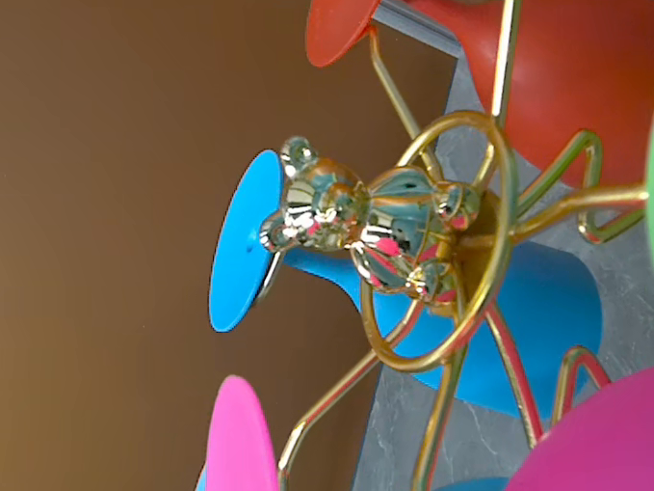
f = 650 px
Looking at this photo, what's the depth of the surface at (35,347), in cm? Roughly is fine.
65 centimetres
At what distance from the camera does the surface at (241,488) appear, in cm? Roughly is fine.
11 centimetres
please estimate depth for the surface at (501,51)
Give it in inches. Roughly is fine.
6 inches
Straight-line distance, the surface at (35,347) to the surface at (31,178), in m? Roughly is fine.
0.16 metres
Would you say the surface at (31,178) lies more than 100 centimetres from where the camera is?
No
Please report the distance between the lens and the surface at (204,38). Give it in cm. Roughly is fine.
71 centimetres
